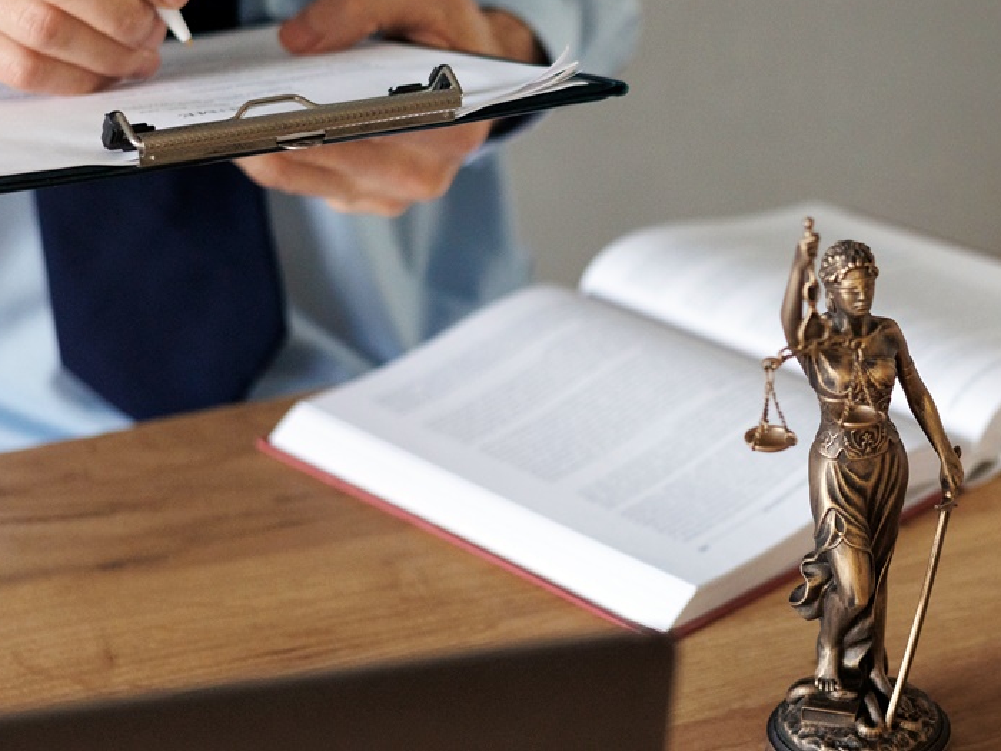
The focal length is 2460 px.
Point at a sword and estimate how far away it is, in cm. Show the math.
Position in the image: (918, 618)
Edges: (885, 727), (955, 504)
Span in pixels = √((955 − 885)² + (727 − 504)²) = 234 px
Actual span ≈ 6.5 cm
Distance = focal length × actual span ÷ span in pixels = 2460 × 6.5 ÷ 234 = 68.3 cm
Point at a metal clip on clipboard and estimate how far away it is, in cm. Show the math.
Position in the image: (288, 123)
Edges: (100, 142), (459, 100)
Span in pixels = √((459 − 100)² + (142 − 100)²) = 361 px
Actual span ≈ 10.5 cm
Distance = focal length × actual span ÷ span in pixels = 2460 × 10.5 ÷ 361 = 71.6 cm
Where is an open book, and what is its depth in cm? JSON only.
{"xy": [678, 402], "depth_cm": 87.7}
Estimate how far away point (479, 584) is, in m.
0.805
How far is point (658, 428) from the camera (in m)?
0.863
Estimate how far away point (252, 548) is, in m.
0.831
